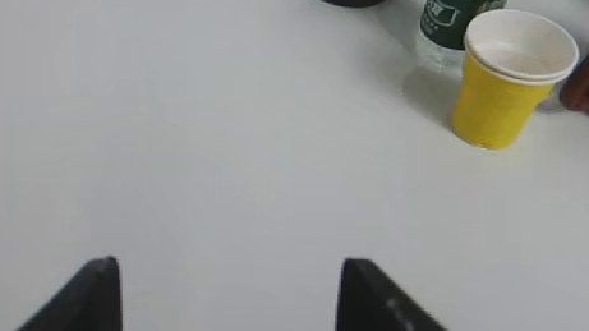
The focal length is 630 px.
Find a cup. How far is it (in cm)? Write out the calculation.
Location: (510, 77)
Edge pixels: (464, 44), (539, 105)
Size in the image = √((539 - 464)² + (105 - 44)²) = 97 px
Actual size ≈ 6.5 cm
Depth = focal length × actual size / size in the image = 630 × 6.5 / 97 = 42.2 cm
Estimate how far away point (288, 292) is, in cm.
38.0
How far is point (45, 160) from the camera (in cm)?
45.1
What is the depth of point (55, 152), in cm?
45.6
